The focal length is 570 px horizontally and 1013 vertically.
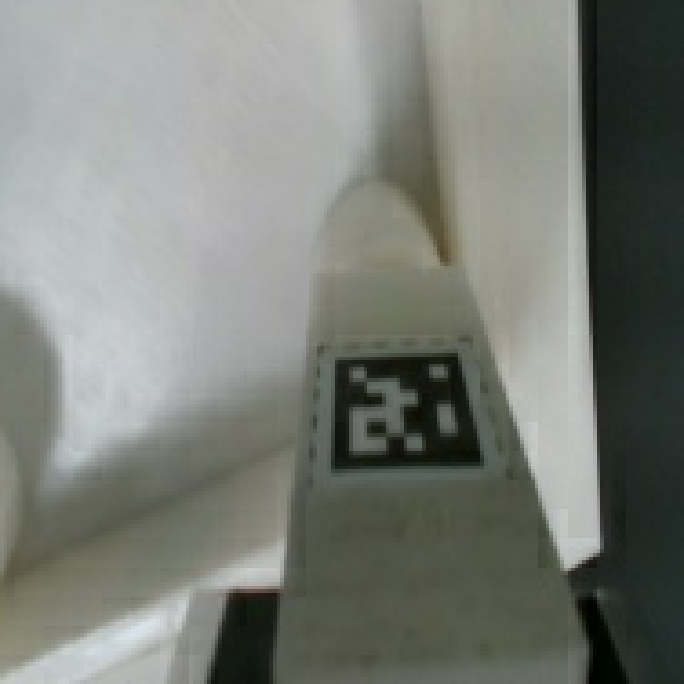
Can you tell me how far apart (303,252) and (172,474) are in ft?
0.166

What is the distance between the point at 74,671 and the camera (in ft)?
0.461

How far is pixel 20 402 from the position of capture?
0.502 ft

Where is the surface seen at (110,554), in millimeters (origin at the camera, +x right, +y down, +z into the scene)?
(-61, 32, 156)

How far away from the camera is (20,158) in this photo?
0.457 feet

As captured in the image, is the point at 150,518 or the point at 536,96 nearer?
the point at 536,96

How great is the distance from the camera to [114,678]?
5.55 inches

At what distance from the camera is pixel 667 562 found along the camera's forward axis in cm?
17.7

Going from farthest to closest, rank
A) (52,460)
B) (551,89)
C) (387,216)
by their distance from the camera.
(52,460) → (387,216) → (551,89)

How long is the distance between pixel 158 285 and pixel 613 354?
124 mm

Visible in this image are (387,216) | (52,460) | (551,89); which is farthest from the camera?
(52,460)

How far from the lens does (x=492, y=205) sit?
11.9 centimetres

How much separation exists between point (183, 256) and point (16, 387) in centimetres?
4.8

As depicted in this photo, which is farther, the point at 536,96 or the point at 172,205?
the point at 172,205

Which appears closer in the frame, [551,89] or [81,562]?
[551,89]

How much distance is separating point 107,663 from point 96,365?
4.2 centimetres

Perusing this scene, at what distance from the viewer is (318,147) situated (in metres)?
0.141

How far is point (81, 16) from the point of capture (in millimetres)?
133

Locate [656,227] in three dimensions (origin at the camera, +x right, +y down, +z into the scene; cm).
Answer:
(8.5, -1.7, 15.2)

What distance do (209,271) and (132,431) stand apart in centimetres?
3.3

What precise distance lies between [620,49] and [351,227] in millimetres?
72

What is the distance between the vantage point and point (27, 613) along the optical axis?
153 millimetres

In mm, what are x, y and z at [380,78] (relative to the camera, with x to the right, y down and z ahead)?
(9, -36, 138)
